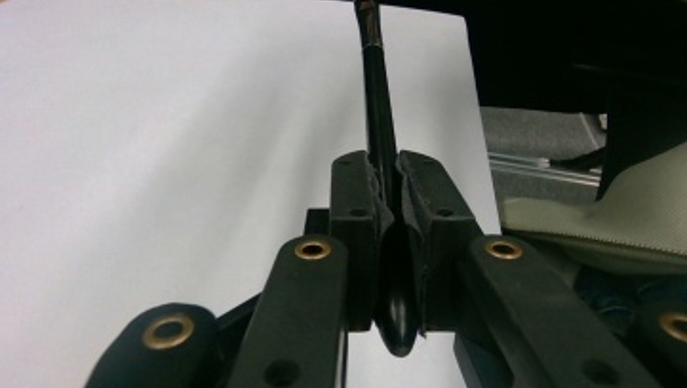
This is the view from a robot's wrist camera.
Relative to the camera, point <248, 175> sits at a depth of 26.3 cm.
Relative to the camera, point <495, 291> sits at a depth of 6.1 cm.
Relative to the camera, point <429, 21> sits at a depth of 49.2 cm.
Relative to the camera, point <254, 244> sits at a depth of 22.0 cm.
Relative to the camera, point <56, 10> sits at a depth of 45.2 cm.
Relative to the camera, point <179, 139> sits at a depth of 28.8 cm.
